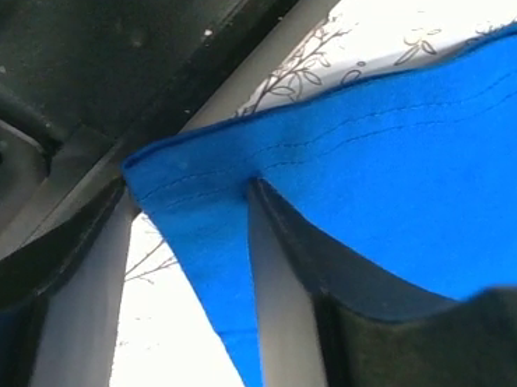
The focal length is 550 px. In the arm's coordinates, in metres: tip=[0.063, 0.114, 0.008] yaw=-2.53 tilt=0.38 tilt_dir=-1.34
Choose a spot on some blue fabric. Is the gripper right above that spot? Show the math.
Blue fabric: at (479, 169)
Going straight down, the gripper lands at: (188, 190)
Offset right in the image ≈ 0.082 m
Offset up in the image ≈ 0.001 m
Image right, in the arm's axes = (cos(yaw), sin(yaw)) = (cos(-2.53), sin(-2.53)) = (-0.819, -0.574)
Image up, in the arm's axes = (-sin(yaw), cos(yaw)) = (0.574, -0.819)
Move = offset right * image right + offset up * image up = 0.082 * (-0.819, -0.574) + 0.001 * (0.574, -0.819) = (-0.067, -0.048) m
Goal = tip + move = (0.063, 0.114) + (-0.067, -0.048) = (-0.004, 0.066) m
Distance to move = sqrt((-0.067)^2 + (-0.048)^2) = 0.082 m
Lined up (within 0.02 m)? 0.082 >= 0.02, so no
